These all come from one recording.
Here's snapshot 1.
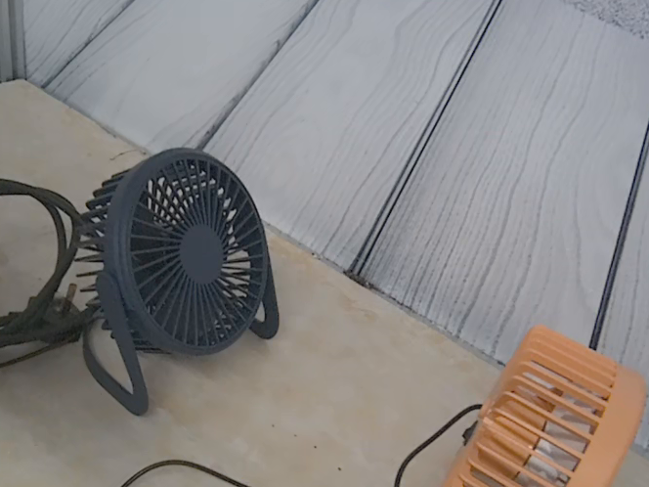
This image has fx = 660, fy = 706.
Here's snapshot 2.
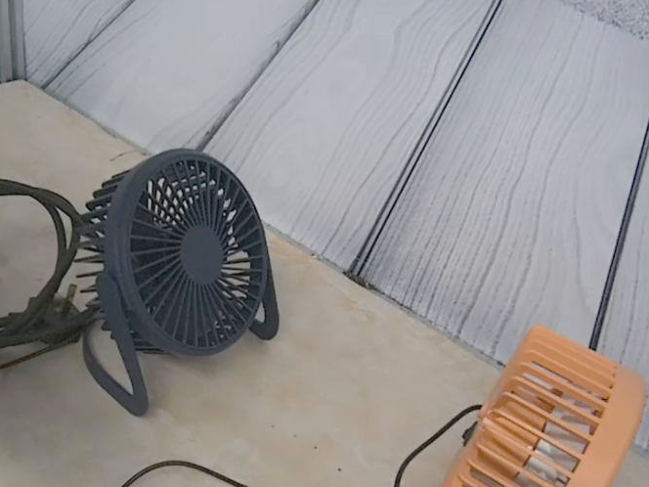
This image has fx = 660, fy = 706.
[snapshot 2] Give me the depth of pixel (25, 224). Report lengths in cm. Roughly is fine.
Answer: 55
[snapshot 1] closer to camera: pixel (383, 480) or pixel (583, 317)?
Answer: pixel (383, 480)
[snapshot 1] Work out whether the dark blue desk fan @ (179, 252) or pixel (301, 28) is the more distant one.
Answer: pixel (301, 28)
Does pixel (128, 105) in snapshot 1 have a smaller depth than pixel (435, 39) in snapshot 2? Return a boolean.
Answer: False
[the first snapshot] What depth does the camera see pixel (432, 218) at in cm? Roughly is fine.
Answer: 59
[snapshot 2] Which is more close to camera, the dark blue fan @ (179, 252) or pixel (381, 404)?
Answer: dark blue fan @ (179, 252)
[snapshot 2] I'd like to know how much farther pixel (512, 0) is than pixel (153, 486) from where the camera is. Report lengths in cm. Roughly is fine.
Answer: 14
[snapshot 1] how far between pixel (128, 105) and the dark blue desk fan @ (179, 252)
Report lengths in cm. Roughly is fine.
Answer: 35
